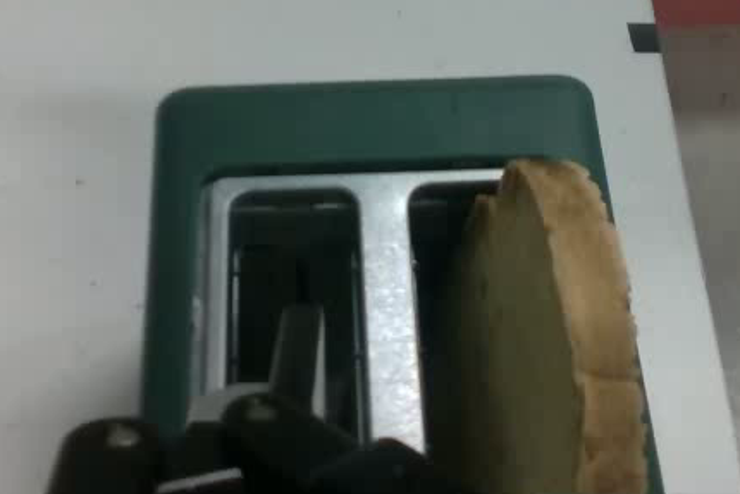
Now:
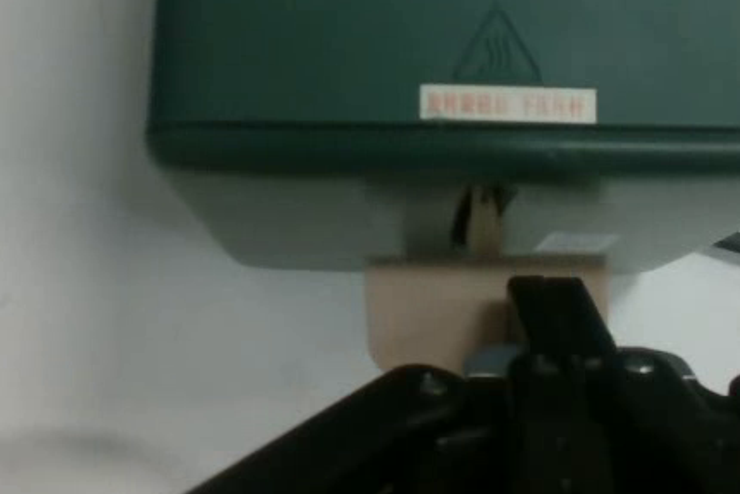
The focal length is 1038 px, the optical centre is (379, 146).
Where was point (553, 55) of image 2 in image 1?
out of view
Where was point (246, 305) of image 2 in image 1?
out of view
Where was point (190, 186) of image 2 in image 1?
out of view
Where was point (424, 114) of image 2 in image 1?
out of view
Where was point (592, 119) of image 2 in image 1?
out of view
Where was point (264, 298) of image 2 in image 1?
out of view
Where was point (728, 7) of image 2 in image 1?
out of view
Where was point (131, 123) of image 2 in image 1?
out of view
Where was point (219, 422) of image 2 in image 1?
out of view
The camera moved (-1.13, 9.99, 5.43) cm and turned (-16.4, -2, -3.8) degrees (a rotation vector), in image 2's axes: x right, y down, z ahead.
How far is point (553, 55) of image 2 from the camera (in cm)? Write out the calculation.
Same point in image 1: out of view, so can't triangulate
Depth ≈ 17.7 cm
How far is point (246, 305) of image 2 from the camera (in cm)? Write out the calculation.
Same point in image 1: out of view, so can't triangulate
Depth ≈ 32.8 cm
